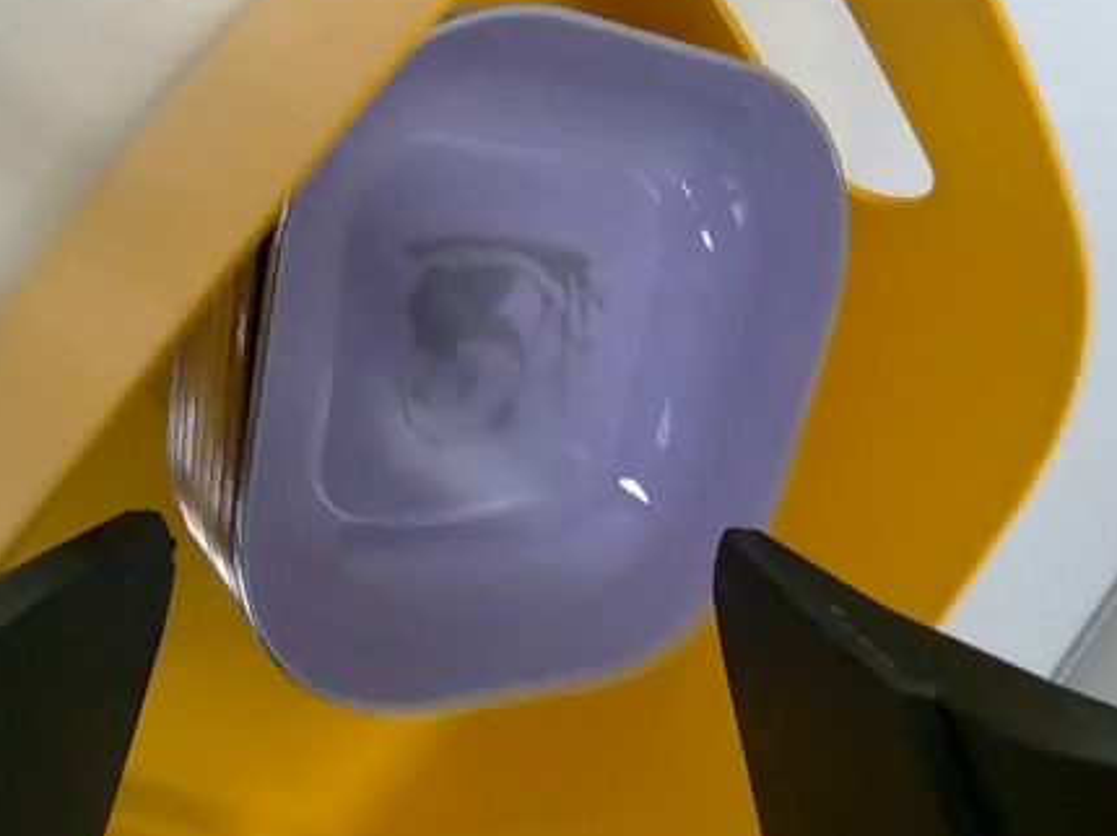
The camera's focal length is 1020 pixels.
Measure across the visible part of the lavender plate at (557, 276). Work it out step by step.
True size: about 14.6 cm
Opposite edges: (440, 703), (624, 30)
Size in the image = sqrt((624 - 440)^2 + (703 - 30)^2) = 698 px
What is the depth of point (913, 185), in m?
0.37
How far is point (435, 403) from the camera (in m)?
0.24
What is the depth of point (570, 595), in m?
0.26
